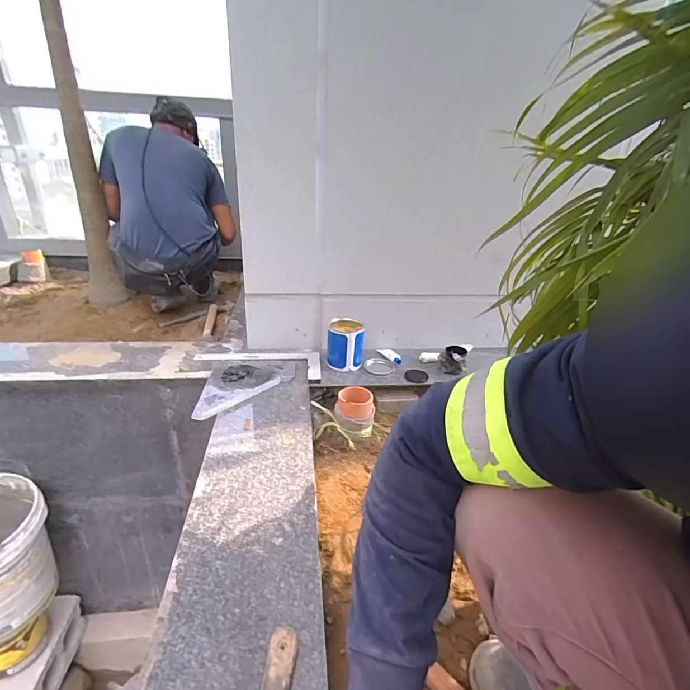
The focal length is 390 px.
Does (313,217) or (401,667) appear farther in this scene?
(313,217)

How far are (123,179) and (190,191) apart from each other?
0.753ft

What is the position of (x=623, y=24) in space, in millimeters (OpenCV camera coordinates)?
(342, -393, 483)

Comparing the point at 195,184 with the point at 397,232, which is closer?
the point at 397,232

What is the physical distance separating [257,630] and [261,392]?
555 mm

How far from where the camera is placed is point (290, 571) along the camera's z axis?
569 mm

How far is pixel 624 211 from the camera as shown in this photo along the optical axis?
409mm

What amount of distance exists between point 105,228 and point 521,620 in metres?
1.985

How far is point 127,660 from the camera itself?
1380 mm

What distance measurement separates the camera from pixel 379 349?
1253 mm

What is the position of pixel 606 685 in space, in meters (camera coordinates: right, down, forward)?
(0.169, 0.220, 0.255)

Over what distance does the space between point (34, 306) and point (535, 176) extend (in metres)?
2.091

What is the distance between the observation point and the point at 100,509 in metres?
1.221

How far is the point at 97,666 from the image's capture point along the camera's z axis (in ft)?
4.581

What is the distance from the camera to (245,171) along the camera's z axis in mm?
994

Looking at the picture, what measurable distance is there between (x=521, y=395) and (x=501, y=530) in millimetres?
93

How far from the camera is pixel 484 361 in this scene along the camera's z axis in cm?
123.1

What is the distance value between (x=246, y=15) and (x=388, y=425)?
102.8 centimetres

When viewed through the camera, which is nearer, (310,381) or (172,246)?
(310,381)

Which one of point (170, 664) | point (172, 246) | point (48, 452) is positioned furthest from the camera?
point (172, 246)

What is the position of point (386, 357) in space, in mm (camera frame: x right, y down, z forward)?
(123, 36, 1184)

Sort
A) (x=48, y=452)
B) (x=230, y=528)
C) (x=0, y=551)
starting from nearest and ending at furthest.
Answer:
(x=230, y=528) → (x=0, y=551) → (x=48, y=452)

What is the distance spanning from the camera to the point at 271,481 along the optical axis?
72.5 centimetres
